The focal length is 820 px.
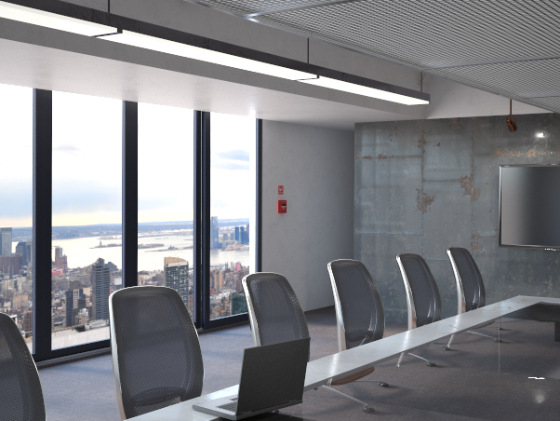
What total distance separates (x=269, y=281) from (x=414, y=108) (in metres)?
5.76

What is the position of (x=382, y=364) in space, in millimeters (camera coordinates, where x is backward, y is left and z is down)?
(-4181, -520, 779)

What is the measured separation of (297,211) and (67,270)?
13.0ft

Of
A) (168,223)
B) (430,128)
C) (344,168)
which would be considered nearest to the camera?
(168,223)

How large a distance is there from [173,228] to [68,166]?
1655mm

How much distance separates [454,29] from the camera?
3.52m

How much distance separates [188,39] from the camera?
4.78 m

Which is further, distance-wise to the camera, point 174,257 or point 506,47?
point 174,257

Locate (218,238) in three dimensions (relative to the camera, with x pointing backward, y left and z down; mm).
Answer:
(-9803, 734, 336)

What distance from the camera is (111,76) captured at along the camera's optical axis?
6.59m

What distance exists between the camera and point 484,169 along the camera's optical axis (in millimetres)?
9740

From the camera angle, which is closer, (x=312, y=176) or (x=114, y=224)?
(x=114, y=224)

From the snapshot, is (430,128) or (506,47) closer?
(506,47)

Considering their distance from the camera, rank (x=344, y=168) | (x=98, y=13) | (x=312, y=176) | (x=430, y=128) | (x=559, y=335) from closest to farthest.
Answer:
(x=98, y=13) → (x=559, y=335) → (x=430, y=128) → (x=312, y=176) → (x=344, y=168)

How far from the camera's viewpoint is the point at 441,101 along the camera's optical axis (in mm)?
10028

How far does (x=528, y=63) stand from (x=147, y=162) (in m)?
5.24

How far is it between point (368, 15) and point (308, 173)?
8.15 metres

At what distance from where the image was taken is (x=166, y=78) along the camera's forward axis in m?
6.68

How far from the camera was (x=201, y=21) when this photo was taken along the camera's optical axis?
6.54 metres

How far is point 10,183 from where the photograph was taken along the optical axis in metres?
7.41

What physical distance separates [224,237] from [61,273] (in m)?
2.46

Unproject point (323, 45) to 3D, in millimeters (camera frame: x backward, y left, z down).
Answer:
(-8093, -426, -1625)

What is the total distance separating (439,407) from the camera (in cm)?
334
